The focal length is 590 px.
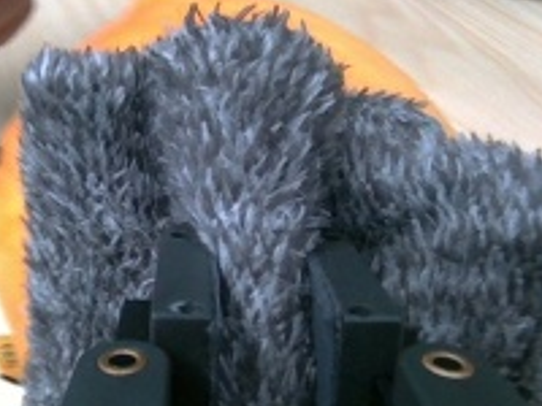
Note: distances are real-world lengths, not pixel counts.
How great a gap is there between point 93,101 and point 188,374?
0.05 metres

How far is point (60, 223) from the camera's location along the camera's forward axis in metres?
0.10

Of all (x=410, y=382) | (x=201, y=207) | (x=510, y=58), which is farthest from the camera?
(x=510, y=58)

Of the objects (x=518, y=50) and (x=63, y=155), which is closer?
(x=63, y=155)

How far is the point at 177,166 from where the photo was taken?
0.313 ft

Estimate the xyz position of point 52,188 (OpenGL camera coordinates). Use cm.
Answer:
(-3.8, 0.3, -9.8)

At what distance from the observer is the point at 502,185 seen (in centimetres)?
9.7

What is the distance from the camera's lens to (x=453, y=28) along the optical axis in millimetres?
284

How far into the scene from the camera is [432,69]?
0.27m

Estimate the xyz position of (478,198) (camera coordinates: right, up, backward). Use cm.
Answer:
(3.2, 0.1, -9.7)

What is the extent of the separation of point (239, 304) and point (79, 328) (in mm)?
33

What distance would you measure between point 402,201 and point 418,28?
212 millimetres

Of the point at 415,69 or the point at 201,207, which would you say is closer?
the point at 201,207

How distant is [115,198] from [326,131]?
1.48 inches

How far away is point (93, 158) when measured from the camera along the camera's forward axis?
3.90 inches

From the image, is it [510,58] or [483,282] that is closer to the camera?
[483,282]

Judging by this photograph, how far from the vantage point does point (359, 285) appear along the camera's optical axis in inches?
3.22

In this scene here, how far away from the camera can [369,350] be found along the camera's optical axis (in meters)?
0.08

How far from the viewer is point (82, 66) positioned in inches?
3.97

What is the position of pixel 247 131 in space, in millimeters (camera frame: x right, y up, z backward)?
(-4, 11, -91)

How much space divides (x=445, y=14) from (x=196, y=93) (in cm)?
22.9

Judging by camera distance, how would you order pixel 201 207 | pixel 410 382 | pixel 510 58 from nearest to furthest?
pixel 410 382 < pixel 201 207 < pixel 510 58

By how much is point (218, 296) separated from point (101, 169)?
1.32 inches
